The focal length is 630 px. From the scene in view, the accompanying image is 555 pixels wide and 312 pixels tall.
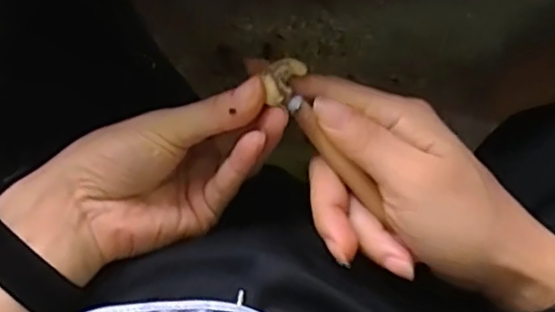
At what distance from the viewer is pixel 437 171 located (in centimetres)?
28.2

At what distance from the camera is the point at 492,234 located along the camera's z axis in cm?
27.8

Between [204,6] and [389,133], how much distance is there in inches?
20.11

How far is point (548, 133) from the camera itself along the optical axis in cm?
34.6

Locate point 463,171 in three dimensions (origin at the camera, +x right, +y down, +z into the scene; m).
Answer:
(0.083, 0.007, 0.283)

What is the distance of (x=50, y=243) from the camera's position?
302 millimetres

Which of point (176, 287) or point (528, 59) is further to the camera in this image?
point (528, 59)

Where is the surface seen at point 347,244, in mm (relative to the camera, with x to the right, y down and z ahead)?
(33, 42, 297)

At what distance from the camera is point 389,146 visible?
0.291 m

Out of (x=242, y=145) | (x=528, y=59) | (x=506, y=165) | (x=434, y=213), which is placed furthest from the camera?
(x=528, y=59)

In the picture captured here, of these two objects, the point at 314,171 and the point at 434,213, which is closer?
the point at 434,213

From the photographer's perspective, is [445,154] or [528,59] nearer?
[445,154]

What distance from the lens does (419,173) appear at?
0.283 meters

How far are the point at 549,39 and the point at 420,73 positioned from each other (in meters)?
0.147

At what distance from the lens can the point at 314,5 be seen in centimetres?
75.3

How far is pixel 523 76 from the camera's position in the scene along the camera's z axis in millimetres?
707

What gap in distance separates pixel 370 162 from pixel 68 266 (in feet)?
0.499

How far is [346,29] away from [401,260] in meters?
0.500

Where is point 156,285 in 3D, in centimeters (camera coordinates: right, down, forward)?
(-6.0, 6.4, 31.4)

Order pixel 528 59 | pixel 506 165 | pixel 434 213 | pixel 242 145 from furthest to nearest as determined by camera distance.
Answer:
pixel 528 59 → pixel 506 165 → pixel 242 145 → pixel 434 213

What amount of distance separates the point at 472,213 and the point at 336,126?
0.241ft

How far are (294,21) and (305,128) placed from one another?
1.546 feet

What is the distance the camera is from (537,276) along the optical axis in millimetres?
280
